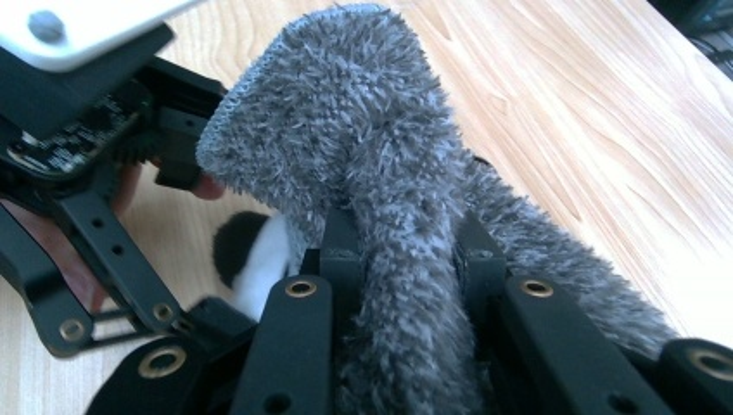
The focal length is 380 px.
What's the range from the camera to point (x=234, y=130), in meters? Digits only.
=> 0.101
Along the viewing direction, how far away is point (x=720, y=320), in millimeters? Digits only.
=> 210
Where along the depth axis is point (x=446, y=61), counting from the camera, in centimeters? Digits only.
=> 29.6
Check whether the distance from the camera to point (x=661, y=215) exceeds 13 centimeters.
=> Yes.
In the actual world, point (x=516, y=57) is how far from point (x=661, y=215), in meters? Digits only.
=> 0.155
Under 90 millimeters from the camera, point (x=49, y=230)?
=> No.
